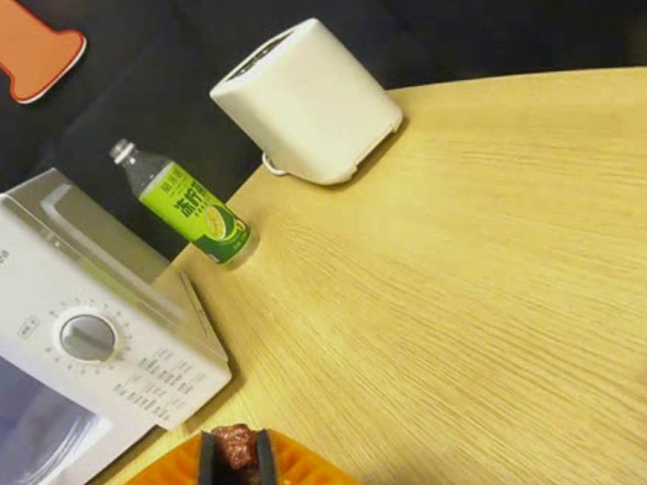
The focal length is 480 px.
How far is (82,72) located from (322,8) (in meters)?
0.451

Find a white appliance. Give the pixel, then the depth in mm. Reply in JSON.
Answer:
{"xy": [306, 98], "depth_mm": 424}

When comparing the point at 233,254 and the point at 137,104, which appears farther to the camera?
the point at 137,104

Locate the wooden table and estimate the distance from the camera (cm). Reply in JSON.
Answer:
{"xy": [532, 277], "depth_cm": 25.8}

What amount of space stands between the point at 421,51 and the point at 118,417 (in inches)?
33.68

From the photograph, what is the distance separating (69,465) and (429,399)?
13.72 inches

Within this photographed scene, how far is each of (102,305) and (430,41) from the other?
31.08 inches

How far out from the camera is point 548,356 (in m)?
0.214

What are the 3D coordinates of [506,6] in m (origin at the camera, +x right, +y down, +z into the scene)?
(0.321, -0.424, 0.634)

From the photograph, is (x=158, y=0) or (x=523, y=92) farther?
(x=158, y=0)

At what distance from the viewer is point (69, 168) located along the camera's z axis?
26.02 inches

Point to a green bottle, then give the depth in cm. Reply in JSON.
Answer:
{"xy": [190, 204], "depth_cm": 49.7}

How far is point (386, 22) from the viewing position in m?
0.813

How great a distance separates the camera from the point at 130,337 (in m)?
0.305

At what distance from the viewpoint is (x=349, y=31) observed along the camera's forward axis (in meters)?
0.793

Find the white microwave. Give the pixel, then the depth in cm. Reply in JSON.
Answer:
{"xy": [88, 335], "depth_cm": 28.7}

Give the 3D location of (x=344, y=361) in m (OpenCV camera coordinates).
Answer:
(0.017, 0.093, 0.314)

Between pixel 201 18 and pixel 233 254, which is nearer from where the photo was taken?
pixel 233 254

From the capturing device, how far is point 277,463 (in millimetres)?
116

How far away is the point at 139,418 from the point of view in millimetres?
358

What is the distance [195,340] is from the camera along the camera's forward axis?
34.7 cm
